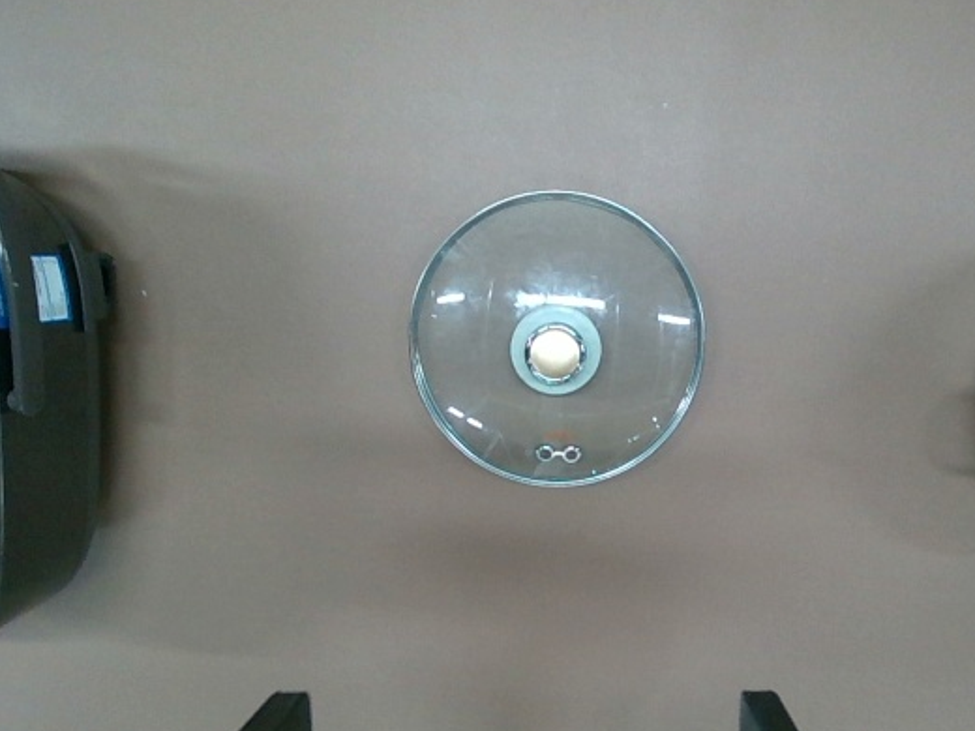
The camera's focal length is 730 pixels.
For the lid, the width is 0.24 metres.
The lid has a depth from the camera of 0.54 metres.
